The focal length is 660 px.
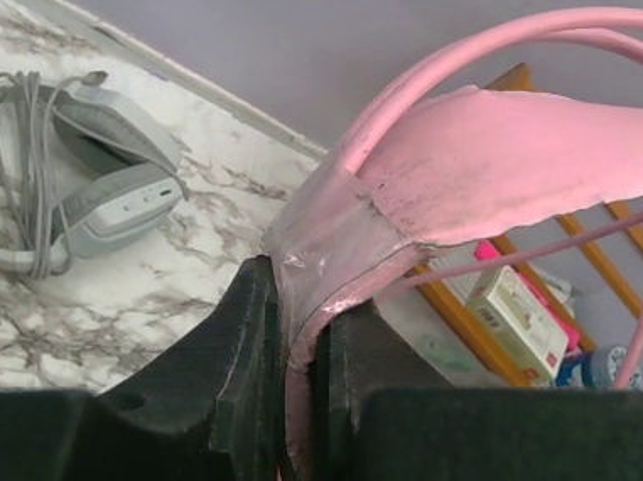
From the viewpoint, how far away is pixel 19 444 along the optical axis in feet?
0.108

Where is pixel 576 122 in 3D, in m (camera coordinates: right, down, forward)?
(0.050, -0.023, 0.126)

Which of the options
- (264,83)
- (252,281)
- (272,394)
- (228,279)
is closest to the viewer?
(272,394)

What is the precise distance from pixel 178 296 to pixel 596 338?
0.702 metres

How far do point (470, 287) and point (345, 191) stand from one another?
0.569 meters

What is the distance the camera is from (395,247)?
0.112 m

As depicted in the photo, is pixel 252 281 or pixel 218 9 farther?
pixel 218 9

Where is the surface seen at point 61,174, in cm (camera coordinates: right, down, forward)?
(-24.6, -6.3, 62.7)

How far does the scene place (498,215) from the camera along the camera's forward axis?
0.366ft

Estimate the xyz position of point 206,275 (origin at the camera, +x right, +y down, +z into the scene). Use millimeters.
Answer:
(-117, 35, 684)

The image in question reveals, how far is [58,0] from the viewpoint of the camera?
0.695 metres

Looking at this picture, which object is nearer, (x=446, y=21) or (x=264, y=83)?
(x=446, y=21)

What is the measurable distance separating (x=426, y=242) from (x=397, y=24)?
588mm

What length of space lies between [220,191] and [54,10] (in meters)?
0.258

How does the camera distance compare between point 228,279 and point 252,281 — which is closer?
point 252,281

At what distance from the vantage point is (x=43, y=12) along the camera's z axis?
0.679 m

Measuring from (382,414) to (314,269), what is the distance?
8.5 cm

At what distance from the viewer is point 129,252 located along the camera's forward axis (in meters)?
0.642

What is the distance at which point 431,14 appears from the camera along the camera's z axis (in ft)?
2.088

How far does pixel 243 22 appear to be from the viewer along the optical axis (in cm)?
68.9

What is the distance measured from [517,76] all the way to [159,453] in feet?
1.965

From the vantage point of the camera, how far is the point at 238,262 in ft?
2.338

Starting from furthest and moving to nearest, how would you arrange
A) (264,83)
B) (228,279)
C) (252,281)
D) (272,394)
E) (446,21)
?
(264,83) → (228,279) → (446,21) → (252,281) → (272,394)
